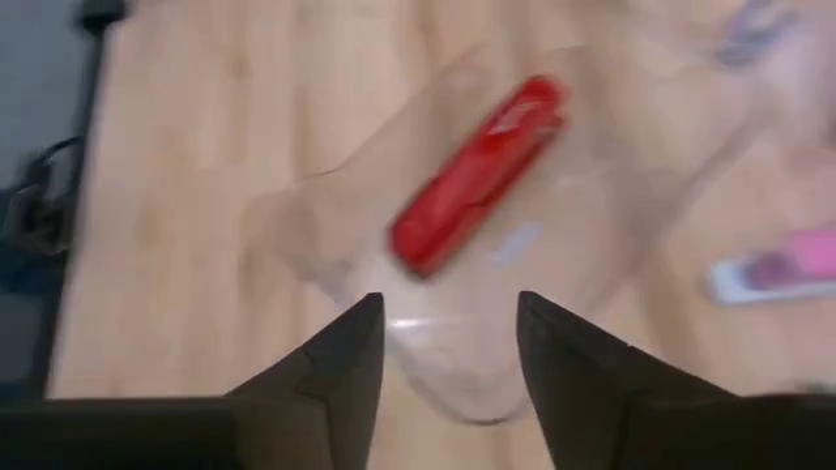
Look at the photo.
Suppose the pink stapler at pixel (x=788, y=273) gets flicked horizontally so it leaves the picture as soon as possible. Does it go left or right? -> right
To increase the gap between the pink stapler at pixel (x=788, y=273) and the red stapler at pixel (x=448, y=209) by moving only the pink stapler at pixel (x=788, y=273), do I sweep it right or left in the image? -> right
